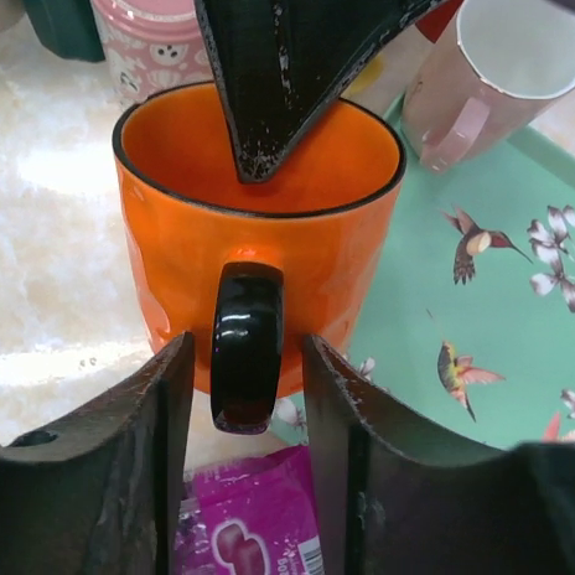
Would at least one of these be false in the camera view: 'the pink ghost-print mug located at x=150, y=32 is right of the gripper', 'the gripper is left of the pink ghost-print mug'?
Options: yes | no
Answer:
yes
After a quarter turn clockwise, is the black handle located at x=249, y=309 below or above the pink ghost-print mug?
Options: below | above
Answer:
below
If a torch held at the camera lights two identical objects, which ends up lit more weakly, the white barcode or the black handle?
Options: the white barcode | the black handle
Answer:
the white barcode
